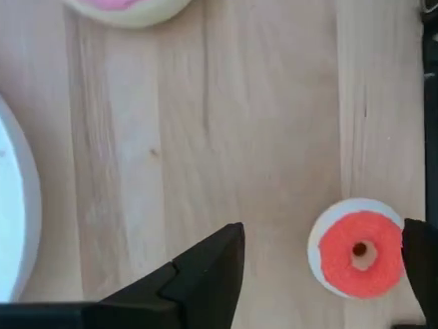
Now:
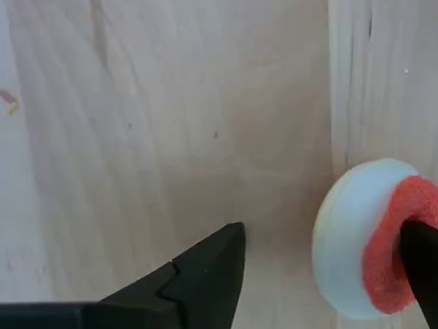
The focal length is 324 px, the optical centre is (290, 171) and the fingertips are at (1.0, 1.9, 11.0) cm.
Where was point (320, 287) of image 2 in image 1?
[316, 276]
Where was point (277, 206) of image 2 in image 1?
[304, 220]
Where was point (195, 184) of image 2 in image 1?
[255, 204]
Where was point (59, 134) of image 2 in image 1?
[179, 174]
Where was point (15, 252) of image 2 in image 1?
[148, 243]
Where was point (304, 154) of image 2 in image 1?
[322, 189]
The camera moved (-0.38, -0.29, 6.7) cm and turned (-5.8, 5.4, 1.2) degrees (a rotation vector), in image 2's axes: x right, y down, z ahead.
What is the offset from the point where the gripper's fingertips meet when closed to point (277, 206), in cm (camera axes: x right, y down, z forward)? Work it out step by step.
Match in image 1: (304, 220)
Lens distortion: small
Without the rotation = (304, 220) rotated by (5.8, -5.4, -1.2) degrees = (274, 187)
Parallax in y = 187 − 206 = -19 px
Pixels from centre = 187 − 171 = 16 px
Depth = (focal length × move down − pixels from centre × move ahead) / parallax = (324 × (-0.29) − 16 × 6.7) / (-19) = (-93.96 − 107.2) / (-19) = -201.16 / (-19) = 10.6 cm
Right of the camera = (x − centre x) × depth / focal length = (277 − 290) × 10.6 / 324 = -0.4 cm
Down from the camera = (y − centre y) × depth / focal length = (206 − 171) × 10.6 / 324 = 1.1 cm
From the fingertips = (right, down, depth) − fingertips = (-0.4, 1.1, 10.6) − (1.0, 1.9, 11.0) = (-1.4, -0.8, -0.4) cm
Would closing now pinch that exact spot? yes
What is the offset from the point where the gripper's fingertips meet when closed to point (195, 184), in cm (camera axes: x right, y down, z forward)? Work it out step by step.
Match in image 1: (255, 204)
Lens distortion: small
Without the rotation = (255, 204) rotated by (5.8, -5.4, -1.2) degrees = (224, 172)
Parallax in x = 224 − 195 = 29 px
Pixels from centre = 224 − 290 = -66 px
Depth = (focal length × move right − pixels from centre × move ahead) / parallax = (324 × (-0.38) − (-66) × 6.7) / 29 = (-123.12 − (-442.2)) / 29 = 319.08 / 29 = 11.0 cm
Right of the camera = (x − centre x) × depth / focal length = (195 − 290) × 11.0 / 324 = -3.2 cm
Down from the camera = (y − centre y) × depth / focal length = (184 − 171) × 11.0 / 324 = 0.4 cm
From the fingertips = (right, down, depth) − fingertips = (-3.2, 0.4, 11.0) − (1.0, 1.9, 11.0) = (-4.2, -1.5, 0.0) cm
Would closing now pinch that exact spot? maybe
